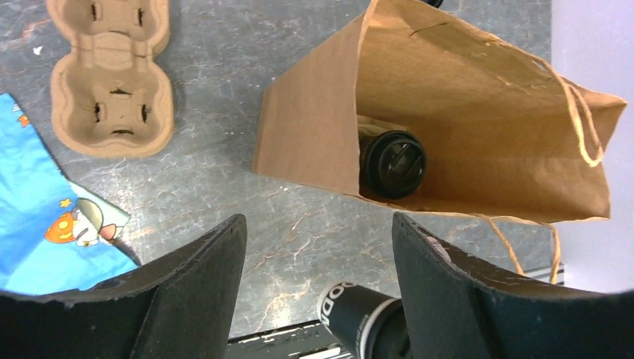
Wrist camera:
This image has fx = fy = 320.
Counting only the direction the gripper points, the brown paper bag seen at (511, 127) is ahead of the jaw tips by 189 mm.
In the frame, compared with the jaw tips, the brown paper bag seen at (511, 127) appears higher.
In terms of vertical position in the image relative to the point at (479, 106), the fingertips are further down.
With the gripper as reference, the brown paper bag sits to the right.
